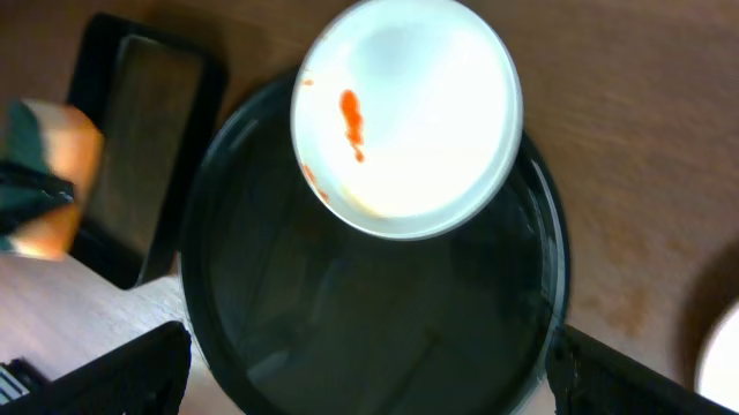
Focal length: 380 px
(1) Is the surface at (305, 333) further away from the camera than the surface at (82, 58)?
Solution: No
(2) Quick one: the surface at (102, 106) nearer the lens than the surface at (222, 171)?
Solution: No
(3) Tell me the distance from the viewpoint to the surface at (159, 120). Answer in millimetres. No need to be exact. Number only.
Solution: 432
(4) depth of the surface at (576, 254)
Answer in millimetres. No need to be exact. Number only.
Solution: 279
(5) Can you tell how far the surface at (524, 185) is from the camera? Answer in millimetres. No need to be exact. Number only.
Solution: 287
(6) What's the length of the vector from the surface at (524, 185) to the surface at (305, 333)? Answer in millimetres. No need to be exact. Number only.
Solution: 239
